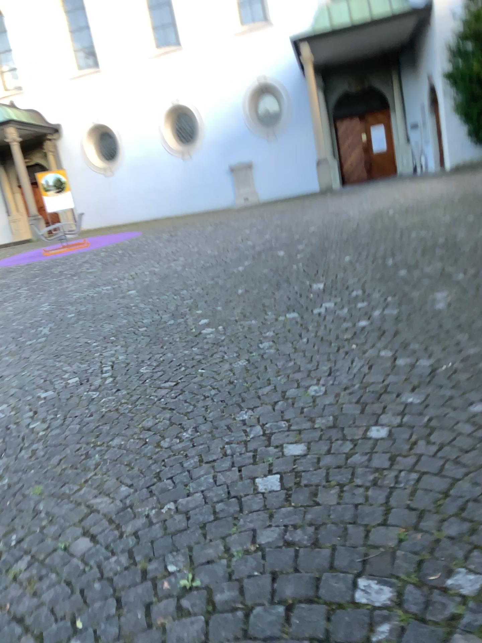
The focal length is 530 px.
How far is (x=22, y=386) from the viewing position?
3973mm

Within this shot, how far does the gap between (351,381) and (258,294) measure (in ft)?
7.53

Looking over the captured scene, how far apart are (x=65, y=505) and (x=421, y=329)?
2.19 m

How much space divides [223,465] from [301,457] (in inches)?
14.0

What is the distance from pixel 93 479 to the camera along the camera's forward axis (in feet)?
8.16

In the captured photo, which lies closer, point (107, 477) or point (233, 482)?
point (233, 482)

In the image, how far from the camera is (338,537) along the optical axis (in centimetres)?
171

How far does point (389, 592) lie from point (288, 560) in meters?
0.33

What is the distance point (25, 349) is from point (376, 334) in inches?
128

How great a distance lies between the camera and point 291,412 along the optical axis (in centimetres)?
264

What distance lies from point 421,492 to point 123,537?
1.10m

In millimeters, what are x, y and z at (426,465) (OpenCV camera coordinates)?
(683, 549, 1951)

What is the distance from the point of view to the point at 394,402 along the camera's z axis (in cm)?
246

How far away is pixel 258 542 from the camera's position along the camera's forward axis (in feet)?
5.85

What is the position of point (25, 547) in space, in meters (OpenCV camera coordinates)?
(-0.84, 0.91, 2.09)

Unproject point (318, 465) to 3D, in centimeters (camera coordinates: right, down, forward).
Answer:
(32, 60, 213)

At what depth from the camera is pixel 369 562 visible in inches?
62.4

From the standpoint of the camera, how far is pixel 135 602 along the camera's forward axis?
1661 millimetres

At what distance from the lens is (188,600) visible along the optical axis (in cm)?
162
